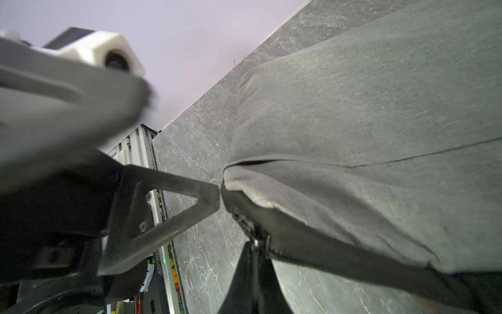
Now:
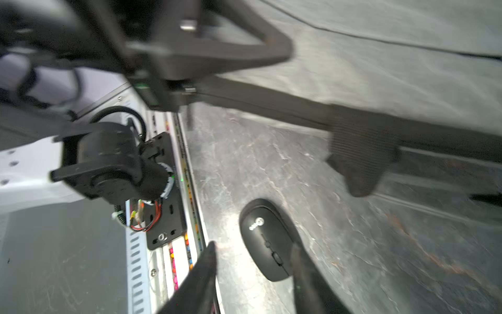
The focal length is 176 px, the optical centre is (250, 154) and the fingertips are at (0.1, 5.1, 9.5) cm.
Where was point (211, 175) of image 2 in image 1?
[194, 255]
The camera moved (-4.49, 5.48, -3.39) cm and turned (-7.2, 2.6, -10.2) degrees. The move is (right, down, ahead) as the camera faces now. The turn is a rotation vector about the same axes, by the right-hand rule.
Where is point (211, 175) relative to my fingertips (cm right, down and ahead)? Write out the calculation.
In image 1: (194, 255)
Lens distortion: small, but non-square pixels can throw off triangulation
Depth by eye ≈ 30.6 cm
Right of the camera ≈ -6.7 cm
Down from the camera ≈ 3.3 cm
Offset = (right, down, depth) − fingertips = (-6.7, 3.3, 30.6) − (0.1, 5.1, 9.5) = (-6.8, -1.8, 21.1) cm
Between the fingers? no
